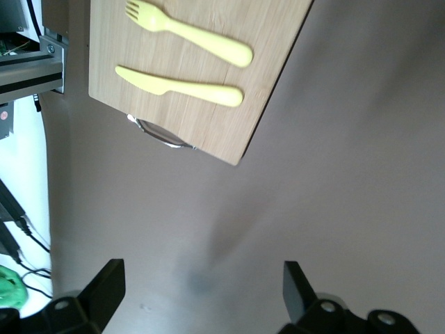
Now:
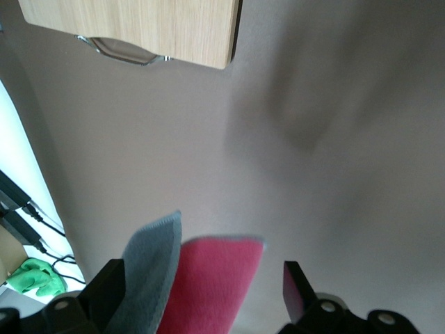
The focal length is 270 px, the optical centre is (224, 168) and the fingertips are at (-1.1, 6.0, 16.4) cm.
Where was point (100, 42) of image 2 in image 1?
[144, 123]
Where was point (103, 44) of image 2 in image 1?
[146, 124]
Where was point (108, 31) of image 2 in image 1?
[154, 120]
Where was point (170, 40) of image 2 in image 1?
[200, 138]
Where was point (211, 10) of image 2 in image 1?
[235, 130]
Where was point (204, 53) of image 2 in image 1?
[224, 153]
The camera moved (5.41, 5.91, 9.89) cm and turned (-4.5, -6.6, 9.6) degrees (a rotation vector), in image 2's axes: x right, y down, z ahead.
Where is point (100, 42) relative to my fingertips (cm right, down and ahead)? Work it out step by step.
In image 1: (144, 123)
Lens distortion: small
With the camera's turn undone = (144, 123) rotated by (4.5, 6.6, -9.6) degrees = (168, 114)
Disparity in y = 114 − 42 = 72 px
Pixels from centre = 114 − 168 = -54 px
Depth = (focal length × move down − pixels from centre × move ahead) / disparity = (270 × 5.91 − (-54) × 9.89) / 72 = (1595.7 − (-534.06)) / 72 = 2129.76 / 72 = 29.6 cm
Right of the camera = (x − centre x) × depth / focal length = (100 − 224) × 29.6 / 270 = -13.6 cm
Down from the camera = (y − centre y) × depth / focal length = (42 − 168) × 29.6 / 270 = -13.8 cm
From the fingertips = (right, down, depth) − fingertips = (-13.6, -13.8, 29.6) − (-1.1, 6.0, 16.4) = (-12.5, -19.8, 13.2) cm
Would the fingertips close on that exact spot? no
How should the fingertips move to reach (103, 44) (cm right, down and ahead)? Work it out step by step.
In image 1: (146, 124)
Lens distortion: small
With the camera's turn undone = (146, 124) rotated by (4.5, 6.6, -9.6) degrees = (170, 114)
Disparity in y = 114 − 44 = 70 px
Pixels from centre = 114 − 168 = -54 px
Depth = (focal length × move down − pixels from centre × move ahead) / disparity = (270 × 5.91 − (-54) × 9.89) / 70 = (1595.7 − (-534.06)) / 70 = 2129.76 / 70 = 30.4 cm
Right of the camera ≈ -13.8 cm
Down from the camera ≈ -14.1 cm
From the fingertips = (right, down, depth) − fingertips = (-13.8, -14.1, 30.4) − (-1.1, 6.0, 16.4) = (-12.7, -20.1, 14.0) cm
Would the fingertips close on that exact spot? no
